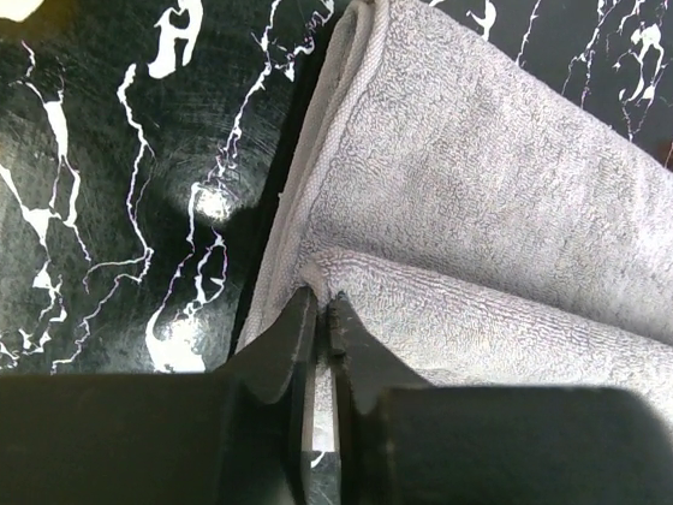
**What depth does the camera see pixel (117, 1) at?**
146 millimeters

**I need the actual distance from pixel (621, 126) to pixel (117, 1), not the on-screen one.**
260 millimeters

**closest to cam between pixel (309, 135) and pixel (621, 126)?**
pixel (309, 135)

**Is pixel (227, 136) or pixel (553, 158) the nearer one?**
pixel (227, 136)

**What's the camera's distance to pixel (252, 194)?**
179 millimeters

